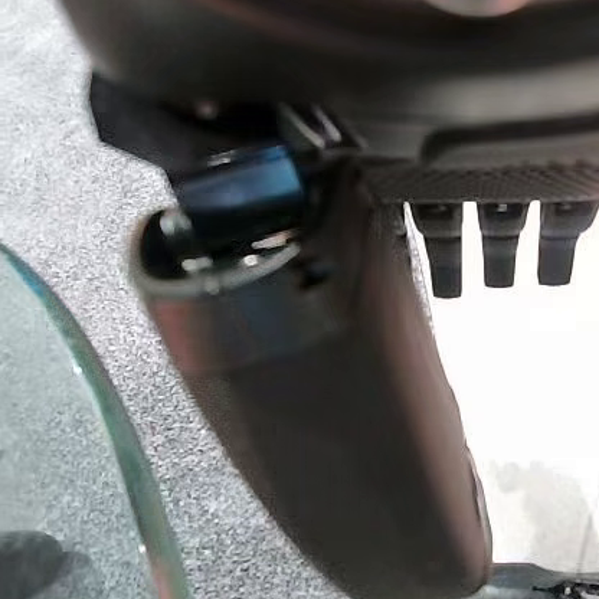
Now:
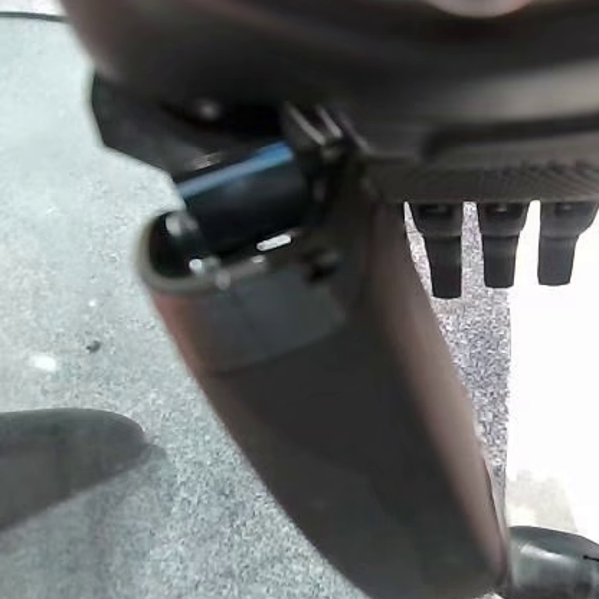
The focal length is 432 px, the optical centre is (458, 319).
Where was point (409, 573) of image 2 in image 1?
on the gripper
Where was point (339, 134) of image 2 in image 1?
on the gripper
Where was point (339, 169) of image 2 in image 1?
on the gripper
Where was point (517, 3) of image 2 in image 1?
on the gripper
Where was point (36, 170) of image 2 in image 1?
out of view
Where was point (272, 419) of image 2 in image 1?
on the gripper
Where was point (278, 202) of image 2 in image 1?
on the gripper
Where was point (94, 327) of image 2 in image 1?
out of view
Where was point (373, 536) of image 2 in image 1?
on the gripper
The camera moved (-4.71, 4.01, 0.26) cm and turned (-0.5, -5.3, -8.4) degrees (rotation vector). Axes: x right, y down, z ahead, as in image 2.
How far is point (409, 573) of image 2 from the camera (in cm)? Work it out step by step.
Match in image 1: it moves with the camera, so can't triangulate
Depth ≈ 8.1 cm
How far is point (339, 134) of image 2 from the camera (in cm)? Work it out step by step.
Match in image 1: it moves with the camera, so can't triangulate
Depth ≈ 4.9 cm
